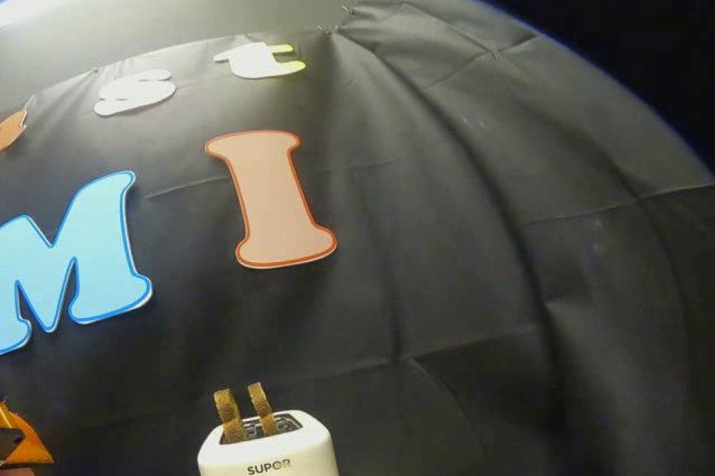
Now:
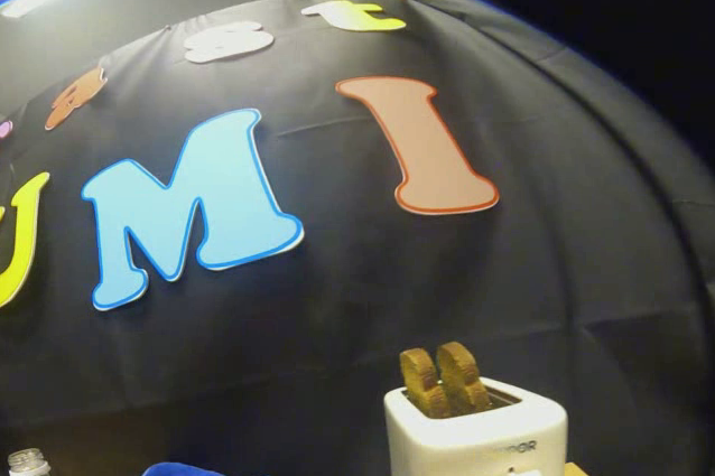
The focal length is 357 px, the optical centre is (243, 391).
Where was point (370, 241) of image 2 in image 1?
[209, 295]
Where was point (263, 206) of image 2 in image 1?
[123, 267]
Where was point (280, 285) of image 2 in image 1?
[133, 335]
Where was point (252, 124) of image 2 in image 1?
[126, 188]
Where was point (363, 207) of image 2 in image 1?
[207, 264]
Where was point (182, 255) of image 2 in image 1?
[58, 309]
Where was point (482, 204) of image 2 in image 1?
[316, 254]
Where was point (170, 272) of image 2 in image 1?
[48, 324]
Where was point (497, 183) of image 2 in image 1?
[336, 231]
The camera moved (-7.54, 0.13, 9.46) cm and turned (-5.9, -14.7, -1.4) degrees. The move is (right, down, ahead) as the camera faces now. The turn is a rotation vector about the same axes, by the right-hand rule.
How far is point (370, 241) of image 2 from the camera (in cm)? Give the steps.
In image 1: (209, 295)
Lens distortion: too large to triangulate
Estimated depth ≈ 39.5 cm
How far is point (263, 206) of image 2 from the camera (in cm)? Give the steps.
In image 1: (123, 267)
Lens distortion: too large to triangulate
Estimated depth ≈ 41.8 cm
